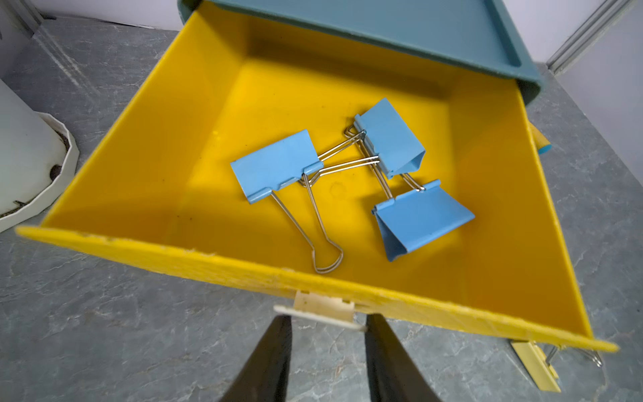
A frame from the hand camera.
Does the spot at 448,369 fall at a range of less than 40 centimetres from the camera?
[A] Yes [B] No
[A] Yes

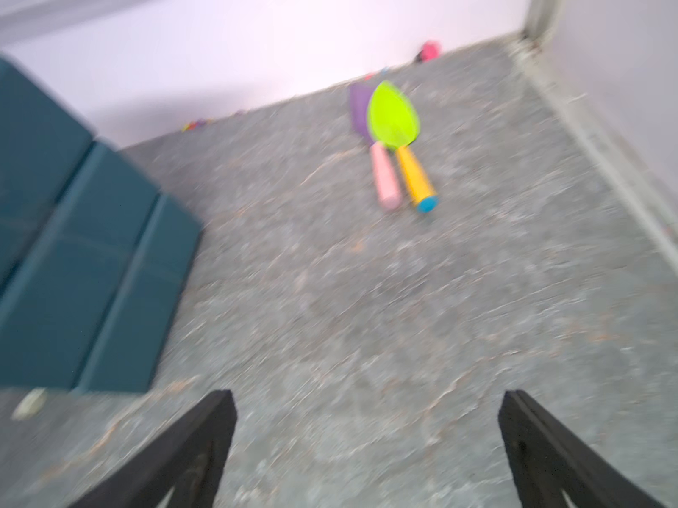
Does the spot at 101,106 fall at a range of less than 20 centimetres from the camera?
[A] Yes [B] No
[B] No

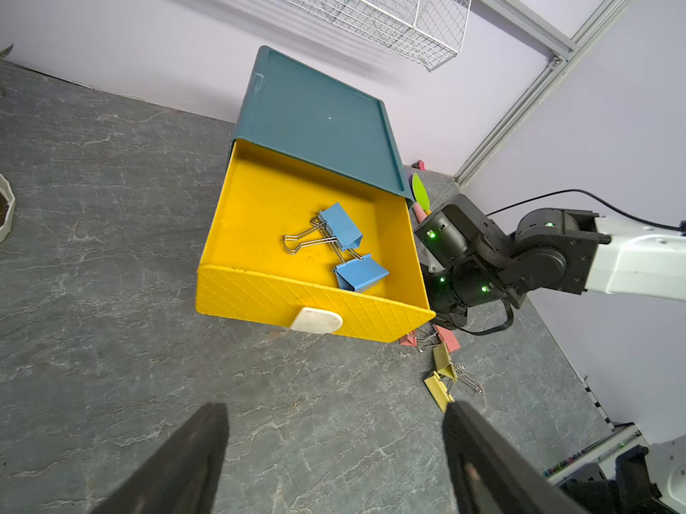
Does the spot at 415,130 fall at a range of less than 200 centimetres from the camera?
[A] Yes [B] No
[A] Yes

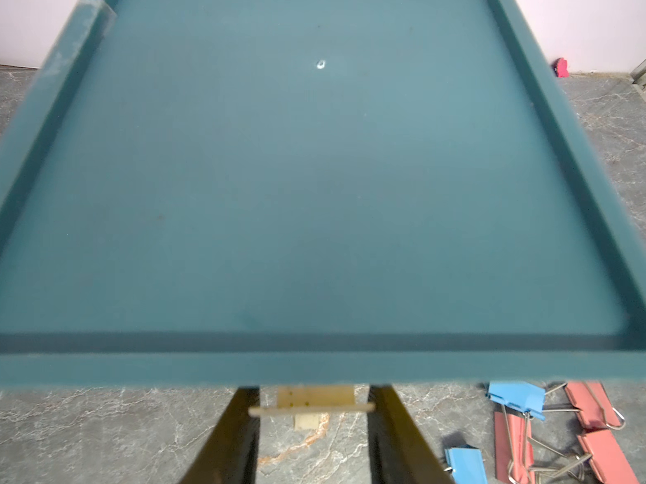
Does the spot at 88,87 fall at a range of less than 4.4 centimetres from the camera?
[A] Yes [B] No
[B] No

